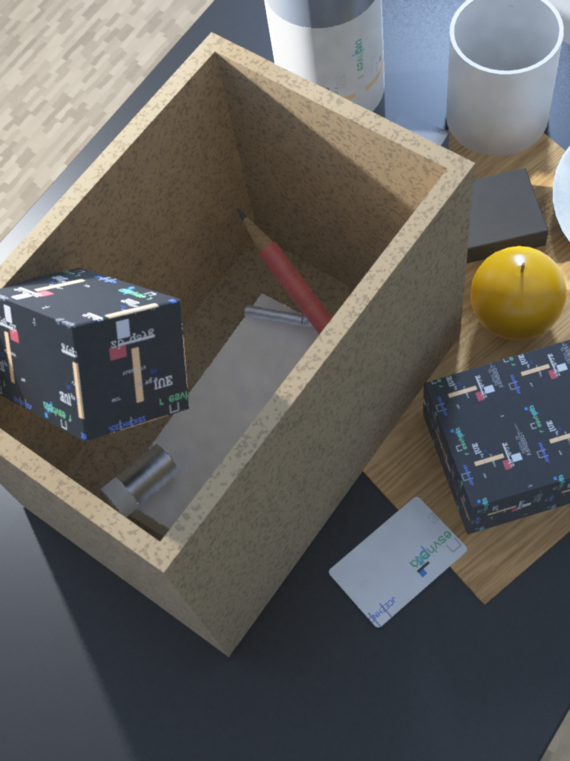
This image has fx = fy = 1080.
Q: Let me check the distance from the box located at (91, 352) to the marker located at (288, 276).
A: about 9.4 in
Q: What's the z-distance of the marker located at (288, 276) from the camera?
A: about 30.4 in
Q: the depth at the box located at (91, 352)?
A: about 22.3 in
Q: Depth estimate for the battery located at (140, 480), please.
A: about 28.9 in
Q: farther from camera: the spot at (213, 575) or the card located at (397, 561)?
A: the card located at (397, 561)
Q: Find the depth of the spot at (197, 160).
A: about 29.6 in
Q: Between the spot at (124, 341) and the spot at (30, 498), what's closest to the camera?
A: the spot at (124, 341)
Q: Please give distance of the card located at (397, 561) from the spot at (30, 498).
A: about 10.2 in
